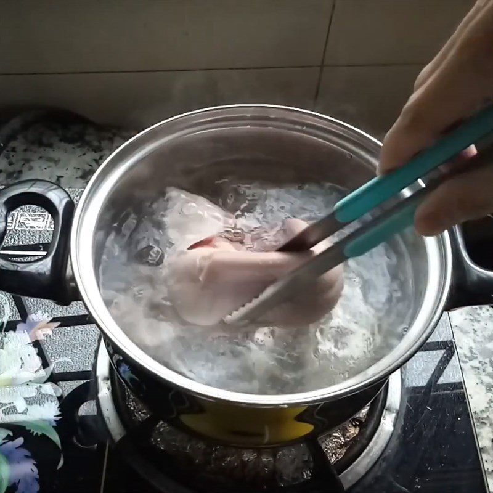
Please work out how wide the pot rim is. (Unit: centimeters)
The breadth of the pot rim is about 20.4 cm.
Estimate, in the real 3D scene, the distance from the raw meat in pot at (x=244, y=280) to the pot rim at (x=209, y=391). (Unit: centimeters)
The 3D distance between the raw meat in pot at (x=244, y=280) and the pot rim at (x=209, y=391) comes to 8.4 cm.
